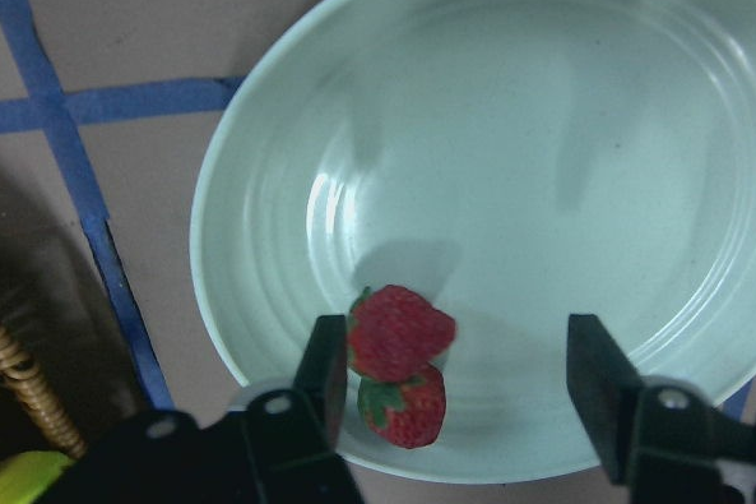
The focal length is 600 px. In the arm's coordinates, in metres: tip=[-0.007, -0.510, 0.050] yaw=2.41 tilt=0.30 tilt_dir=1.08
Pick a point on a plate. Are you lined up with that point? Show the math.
Plate: pixel (542, 120)
Where the gripper would land: (442, 249)
Error right in the image: about 0.030 m
Error up in the image: about 0.044 m
Image right, in the arm's axes = (cos(yaw), sin(yaw)) = (cos(2.41), sin(2.41)) = (-0.744, 0.668)
Image up, in the arm's axes = (-sin(yaw), cos(yaw)) = (-0.668, -0.744)
Move = error right * image right + error up * image up = 0.030 * (-0.744, 0.668) + 0.044 * (-0.668, -0.744) = (-0.052, -0.013) m
New position = tip + move = (-0.007, -0.510) + (-0.052, -0.013) = (-0.059, -0.523) m
Distance to move = sqrt((-0.052)^2 + (-0.013)^2) = 0.054 m
Lined up (within 0.02 m)? 0.054 >= 0.02, so no
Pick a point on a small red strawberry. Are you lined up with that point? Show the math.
Small red strawberry: pixel (403, 411)
Where the gripper would land: (442, 249)
Error right in the image: about -0.016 m
Error up in the image: about -0.051 m
Image right, in the arm's axes = (cos(yaw), sin(yaw)) = (cos(2.41), sin(2.41)) = (-0.744, 0.668)
Image up, in the arm's axes = (-sin(yaw), cos(yaw)) = (-0.668, -0.744)
Move = error right * image right + error up * image up = -0.016 * (-0.744, 0.668) + (-0.051) * (-0.668, -0.744) = (0.046, 0.027) m
New position = tip + move = (-0.007, -0.510) + (0.046, 0.027) = (0.039, -0.483) m
Distance to move = sqrt(0.046^2 + 0.027^2) = 0.053 m
Lined up (within 0.02 m)? 0.053 >= 0.02, so no
